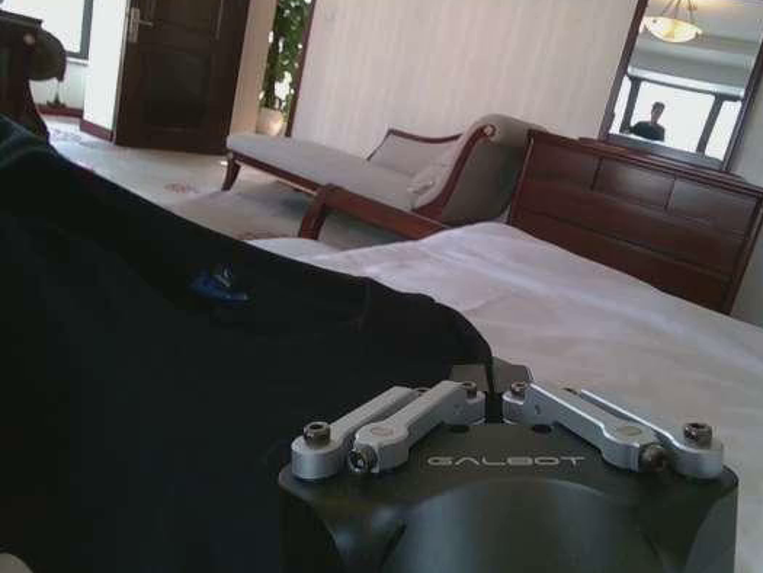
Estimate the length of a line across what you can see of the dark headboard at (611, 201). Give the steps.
Actual span ≈ 111.4 cm
Edges: (524, 169), (750, 252)
Span in the image = √((750 - 524)² + (252 - 169)²) = 241 px
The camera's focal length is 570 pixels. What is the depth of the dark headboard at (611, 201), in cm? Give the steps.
Distance from the camera = focal length × actual span / span in the image = 570 × 111.4 / 241 = 263.5 cm
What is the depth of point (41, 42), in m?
2.712
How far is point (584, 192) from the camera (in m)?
2.768
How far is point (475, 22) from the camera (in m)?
3.526
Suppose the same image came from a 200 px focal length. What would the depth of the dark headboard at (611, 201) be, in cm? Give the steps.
Distance from the camera = focal length × actual span / span in the image = 200 × 111.4 / 241 = 92.4 cm
